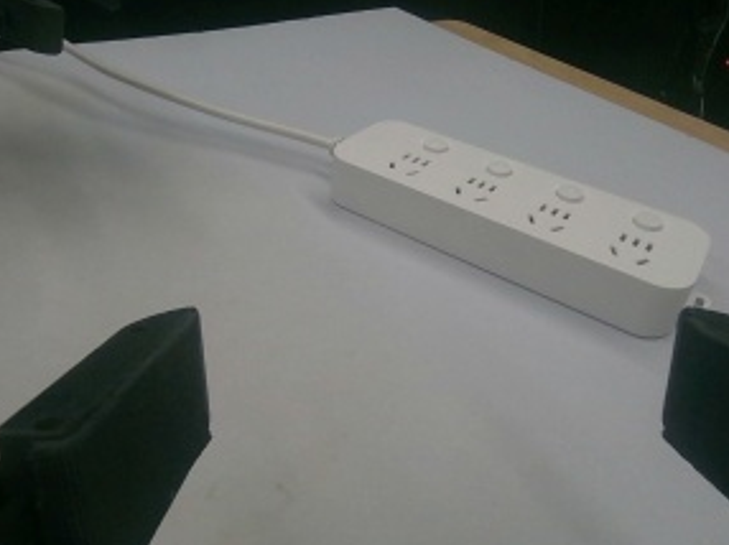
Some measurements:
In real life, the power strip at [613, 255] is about 19.6 cm long.
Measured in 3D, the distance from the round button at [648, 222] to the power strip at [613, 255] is 3.8 cm.
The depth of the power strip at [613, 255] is 25.5 cm.
